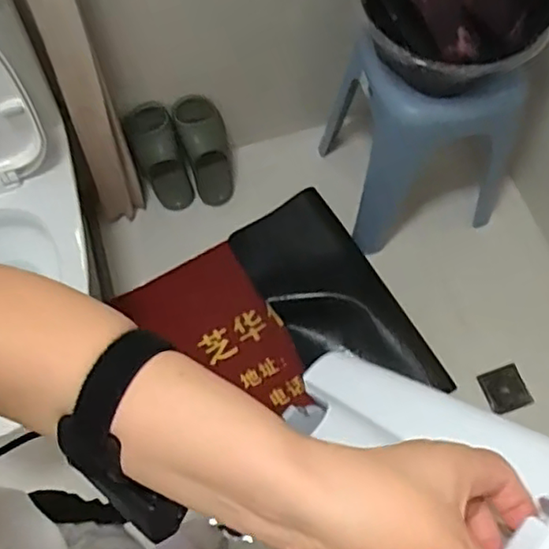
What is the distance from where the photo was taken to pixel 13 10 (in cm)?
99.4

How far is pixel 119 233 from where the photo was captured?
5.279 feet

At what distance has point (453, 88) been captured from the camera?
111.8 cm

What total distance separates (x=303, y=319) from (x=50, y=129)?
2.187ft

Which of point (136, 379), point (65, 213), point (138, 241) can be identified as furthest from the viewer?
point (138, 241)

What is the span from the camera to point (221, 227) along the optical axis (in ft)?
5.33

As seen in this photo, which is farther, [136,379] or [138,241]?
[138,241]

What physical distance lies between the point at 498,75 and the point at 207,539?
1.02m

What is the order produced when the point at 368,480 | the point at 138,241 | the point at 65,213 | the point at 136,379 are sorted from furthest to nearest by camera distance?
the point at 138,241, the point at 65,213, the point at 136,379, the point at 368,480

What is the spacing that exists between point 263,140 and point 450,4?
74.1 cm

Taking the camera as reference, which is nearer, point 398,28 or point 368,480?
point 368,480

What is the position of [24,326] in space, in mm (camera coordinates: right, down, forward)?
(-120, 25, 303)

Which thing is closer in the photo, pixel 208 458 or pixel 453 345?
pixel 208 458

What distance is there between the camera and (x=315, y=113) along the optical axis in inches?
64.00

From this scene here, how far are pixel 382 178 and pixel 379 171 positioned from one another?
0.076 ft

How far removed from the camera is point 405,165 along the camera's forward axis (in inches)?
51.86

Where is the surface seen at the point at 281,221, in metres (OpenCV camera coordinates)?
(0.020, -0.133, 1.560)

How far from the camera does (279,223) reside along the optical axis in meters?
1.56

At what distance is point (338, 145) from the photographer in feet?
5.55

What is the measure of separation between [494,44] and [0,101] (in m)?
0.81

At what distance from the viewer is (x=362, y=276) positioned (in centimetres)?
149.4

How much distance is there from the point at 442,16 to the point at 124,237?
0.94 metres

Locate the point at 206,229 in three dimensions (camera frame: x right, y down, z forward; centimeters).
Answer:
(-17.6, -11.8, 162.1)
